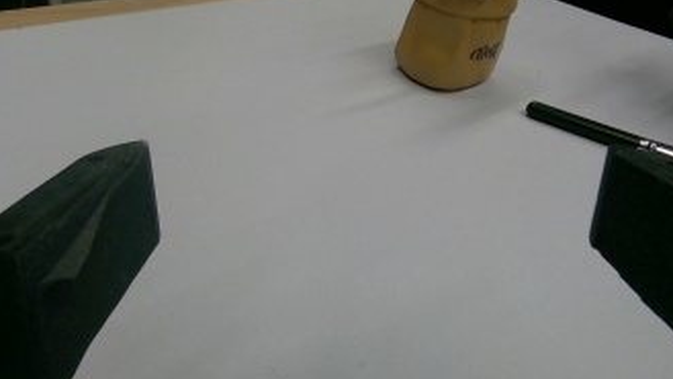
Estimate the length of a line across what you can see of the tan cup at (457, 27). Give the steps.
True span ~ 7.5 cm
Endpoints: (409, 9), (503, 44)
Span in the image = sqrt((503 - 409)**2 + (44 - 9)**2) = 100 px
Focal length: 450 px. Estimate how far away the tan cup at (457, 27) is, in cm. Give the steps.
Depth = focal length * true span / span in the image = 450 * 7.5 / 100 = 33.8 cm
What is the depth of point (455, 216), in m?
0.23
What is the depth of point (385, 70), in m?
0.36
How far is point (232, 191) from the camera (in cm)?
22.6
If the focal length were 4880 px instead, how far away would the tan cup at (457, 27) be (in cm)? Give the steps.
Depth = focal length * true span / span in the image = 4880 * 7.5 / 100 = 366.0 cm
